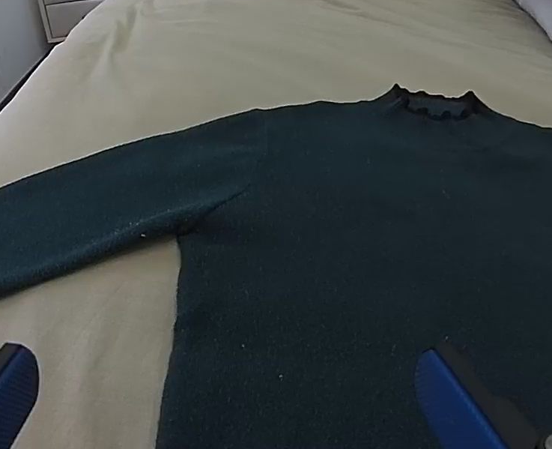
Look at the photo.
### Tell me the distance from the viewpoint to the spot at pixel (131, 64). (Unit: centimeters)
I'd estimate 52 cm.

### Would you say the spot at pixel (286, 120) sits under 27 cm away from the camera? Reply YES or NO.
NO

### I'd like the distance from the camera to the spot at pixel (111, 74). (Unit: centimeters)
Looks like 50 cm.

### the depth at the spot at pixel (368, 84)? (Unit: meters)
The spot at pixel (368, 84) sits about 0.50 m away.

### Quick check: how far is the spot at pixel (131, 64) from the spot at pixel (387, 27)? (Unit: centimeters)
That's roughly 38 cm.

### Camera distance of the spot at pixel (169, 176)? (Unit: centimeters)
35 cm from the camera.

